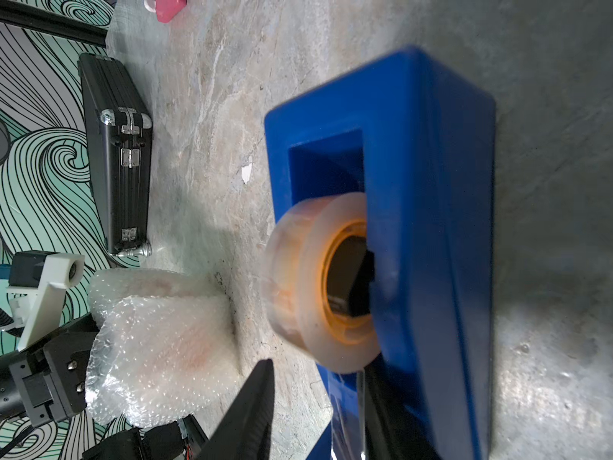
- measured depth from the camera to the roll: 6.6 cm.
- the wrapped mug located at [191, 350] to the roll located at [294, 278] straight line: 22.1 cm.
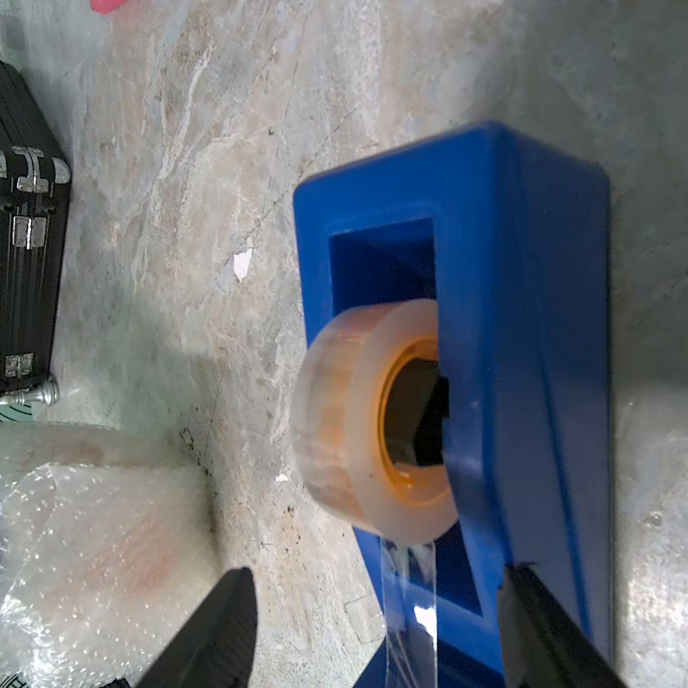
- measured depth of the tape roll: 8.7 cm.
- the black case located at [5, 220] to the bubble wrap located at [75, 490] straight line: 31.0 cm.
